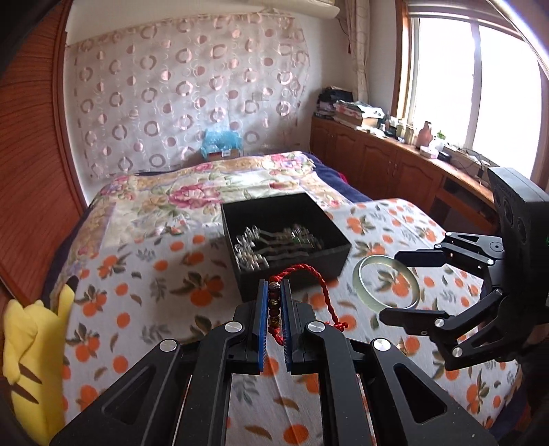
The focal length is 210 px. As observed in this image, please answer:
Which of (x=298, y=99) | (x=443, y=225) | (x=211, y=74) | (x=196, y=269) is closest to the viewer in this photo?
(x=196, y=269)

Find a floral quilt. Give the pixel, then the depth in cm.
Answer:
(192,196), 98.9 cm

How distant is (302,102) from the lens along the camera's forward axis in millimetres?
1856

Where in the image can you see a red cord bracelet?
[275, 309]

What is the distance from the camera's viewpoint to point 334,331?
76 mm

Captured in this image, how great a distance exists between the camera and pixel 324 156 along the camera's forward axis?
2043 mm

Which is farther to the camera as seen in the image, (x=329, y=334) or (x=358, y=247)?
(x=358, y=247)

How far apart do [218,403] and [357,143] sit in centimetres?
186.0

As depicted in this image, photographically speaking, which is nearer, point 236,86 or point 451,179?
point 451,179

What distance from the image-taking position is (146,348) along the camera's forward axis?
0.166 meters

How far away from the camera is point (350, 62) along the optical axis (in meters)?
1.561

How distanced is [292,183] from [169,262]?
36.61 inches

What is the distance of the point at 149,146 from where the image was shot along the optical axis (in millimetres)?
1567

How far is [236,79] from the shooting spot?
152.1 cm

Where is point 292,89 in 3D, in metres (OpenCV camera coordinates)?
(0.185, -1.419, 1.718)

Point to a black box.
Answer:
(338, 254)

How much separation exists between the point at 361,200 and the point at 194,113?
159.0 cm

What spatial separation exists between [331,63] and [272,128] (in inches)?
40.75

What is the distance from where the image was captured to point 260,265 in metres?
0.246

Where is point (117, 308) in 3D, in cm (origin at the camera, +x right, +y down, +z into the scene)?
(-19.3, 9.3, 19.5)

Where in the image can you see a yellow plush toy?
(31, 347)
